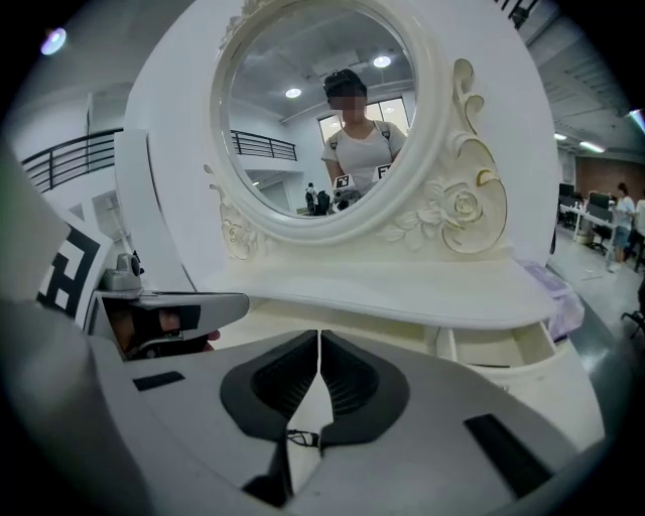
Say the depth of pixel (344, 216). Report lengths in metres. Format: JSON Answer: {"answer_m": 0.250}
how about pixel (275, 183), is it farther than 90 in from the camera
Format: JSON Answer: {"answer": true}
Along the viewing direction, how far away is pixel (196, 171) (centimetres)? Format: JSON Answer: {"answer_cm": 37.5}
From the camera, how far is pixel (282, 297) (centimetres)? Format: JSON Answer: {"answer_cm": 25.3}
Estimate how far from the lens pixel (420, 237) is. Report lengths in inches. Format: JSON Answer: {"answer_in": 8.7}
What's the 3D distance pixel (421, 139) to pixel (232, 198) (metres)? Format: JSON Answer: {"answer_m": 0.409}
